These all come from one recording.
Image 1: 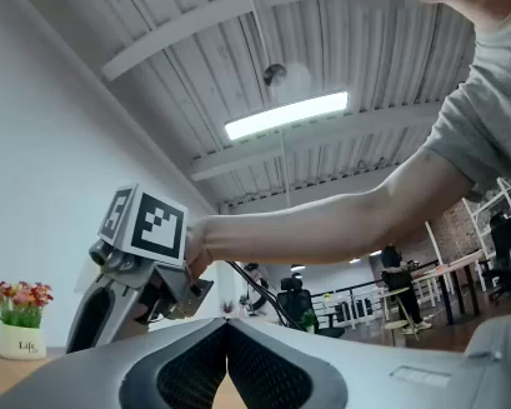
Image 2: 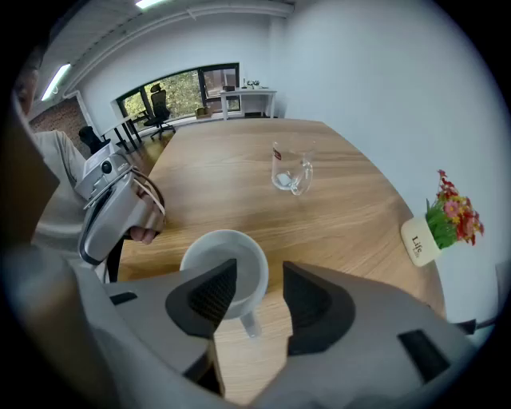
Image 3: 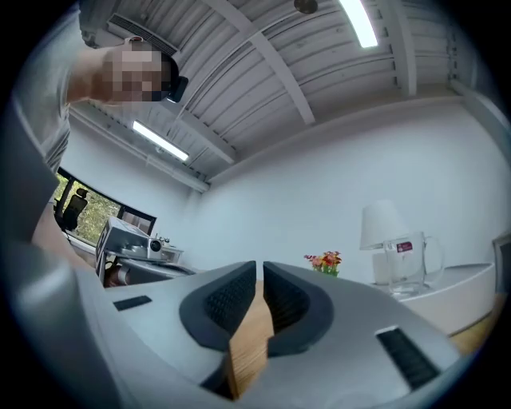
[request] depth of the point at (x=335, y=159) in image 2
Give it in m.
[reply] 0.34
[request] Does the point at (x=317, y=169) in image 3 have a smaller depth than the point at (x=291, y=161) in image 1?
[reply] Yes
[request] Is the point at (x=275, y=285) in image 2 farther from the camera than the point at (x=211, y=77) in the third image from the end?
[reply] No
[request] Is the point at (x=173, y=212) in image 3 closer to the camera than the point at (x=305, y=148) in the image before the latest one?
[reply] No
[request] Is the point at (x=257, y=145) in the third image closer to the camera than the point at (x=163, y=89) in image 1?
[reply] No
